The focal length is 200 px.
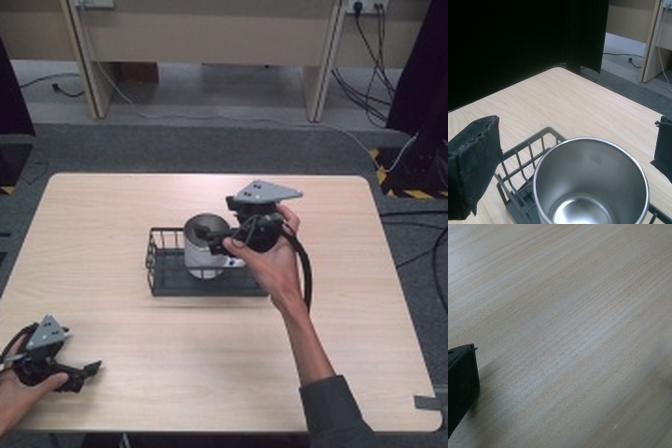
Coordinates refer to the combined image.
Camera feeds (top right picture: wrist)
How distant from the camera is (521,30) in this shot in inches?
33.83

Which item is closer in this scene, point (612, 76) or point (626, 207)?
point (626, 207)

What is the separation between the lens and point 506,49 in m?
0.839

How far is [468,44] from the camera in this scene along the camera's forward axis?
2.338ft

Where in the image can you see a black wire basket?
[524, 148]

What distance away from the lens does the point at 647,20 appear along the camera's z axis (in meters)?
1.457

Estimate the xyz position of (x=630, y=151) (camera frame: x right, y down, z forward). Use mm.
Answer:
(126, 71, 363)

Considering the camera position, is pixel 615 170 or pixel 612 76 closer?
pixel 615 170

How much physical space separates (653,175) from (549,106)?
26.2 cm

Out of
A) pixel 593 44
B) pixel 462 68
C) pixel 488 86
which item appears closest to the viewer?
pixel 462 68

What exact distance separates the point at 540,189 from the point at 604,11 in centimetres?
127.5

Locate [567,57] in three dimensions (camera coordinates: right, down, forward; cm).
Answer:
(4.6, -31.8, 118.1)

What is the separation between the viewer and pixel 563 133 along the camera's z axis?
16.02 inches

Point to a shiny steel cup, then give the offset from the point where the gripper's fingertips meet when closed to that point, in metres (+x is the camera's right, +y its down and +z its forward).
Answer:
[590,182], offset (0.023, 0.066, 0.097)

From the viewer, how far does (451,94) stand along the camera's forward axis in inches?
29.31

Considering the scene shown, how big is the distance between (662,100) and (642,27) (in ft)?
1.854

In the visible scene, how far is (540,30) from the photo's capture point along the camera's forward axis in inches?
36.91

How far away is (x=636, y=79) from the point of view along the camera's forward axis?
1777 mm

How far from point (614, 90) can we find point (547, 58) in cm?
80.8
